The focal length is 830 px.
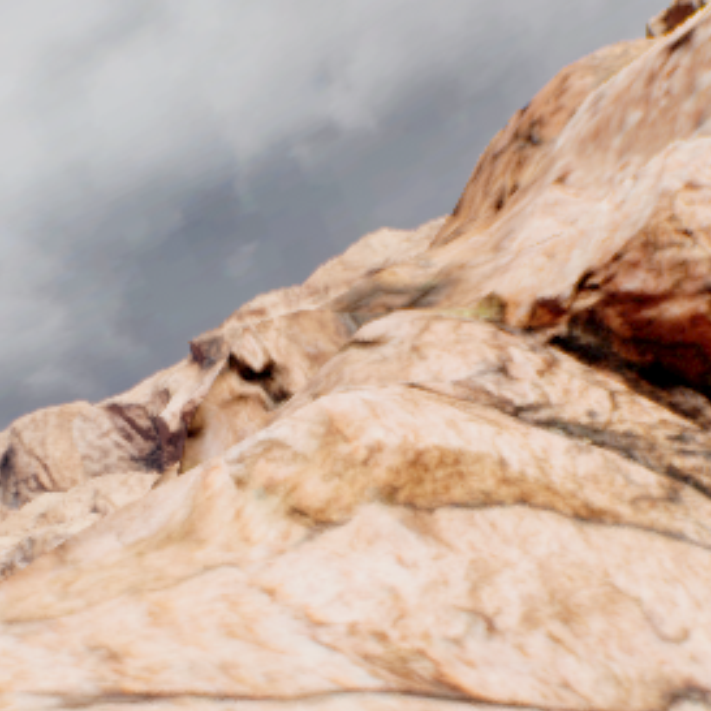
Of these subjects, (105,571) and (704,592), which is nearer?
(105,571)

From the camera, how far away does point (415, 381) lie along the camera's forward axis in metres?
13.2

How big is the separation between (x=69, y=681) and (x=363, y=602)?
2978 mm

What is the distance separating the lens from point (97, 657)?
18.8ft

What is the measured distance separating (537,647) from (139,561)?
3716 millimetres

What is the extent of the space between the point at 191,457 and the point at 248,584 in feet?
35.7

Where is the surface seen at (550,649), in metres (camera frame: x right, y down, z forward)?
(1.71, 2.67, 7.43)

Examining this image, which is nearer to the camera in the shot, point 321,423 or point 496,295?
point 321,423

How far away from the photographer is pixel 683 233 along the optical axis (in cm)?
1334

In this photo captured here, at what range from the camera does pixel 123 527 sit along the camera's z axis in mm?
8155

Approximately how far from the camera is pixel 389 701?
18.4 feet

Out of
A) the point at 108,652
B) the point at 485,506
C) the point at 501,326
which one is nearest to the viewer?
the point at 108,652

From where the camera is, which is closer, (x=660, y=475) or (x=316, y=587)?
(x=316, y=587)

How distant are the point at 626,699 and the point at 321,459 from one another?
3.75 m

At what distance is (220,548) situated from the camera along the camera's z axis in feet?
26.3

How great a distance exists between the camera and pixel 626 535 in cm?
984

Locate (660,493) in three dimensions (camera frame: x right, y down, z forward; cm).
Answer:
(379, 187, 1115)

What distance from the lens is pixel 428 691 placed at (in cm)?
601

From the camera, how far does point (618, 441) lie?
11.9 meters

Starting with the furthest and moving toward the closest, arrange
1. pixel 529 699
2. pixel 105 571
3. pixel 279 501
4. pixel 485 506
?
pixel 485 506
pixel 279 501
pixel 105 571
pixel 529 699

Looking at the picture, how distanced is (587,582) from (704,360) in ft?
18.5

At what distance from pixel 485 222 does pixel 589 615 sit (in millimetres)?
16604

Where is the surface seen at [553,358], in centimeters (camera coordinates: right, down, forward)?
(293, 19, 1359)
